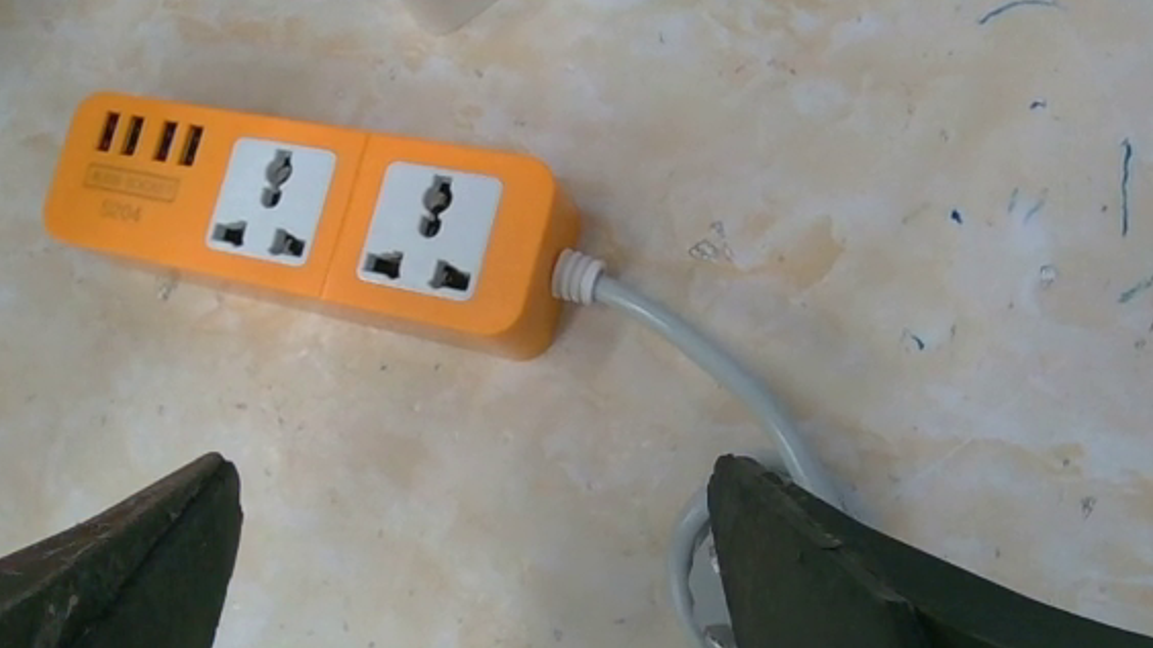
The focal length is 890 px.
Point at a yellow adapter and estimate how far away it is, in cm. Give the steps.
Location: (391, 232)
Edges: (292, 300), (334, 127)
Span in pixels = √((334 − 292)² + (300 − 127)²) = 178 px
True span ≈ 5.0 cm
Distance from the camera = focal length × true span ÷ span in pixels = 890 × 5.0 ÷ 178 = 25.0 cm
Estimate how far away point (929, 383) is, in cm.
22.1
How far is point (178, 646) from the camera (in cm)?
11.9
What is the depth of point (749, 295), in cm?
23.7
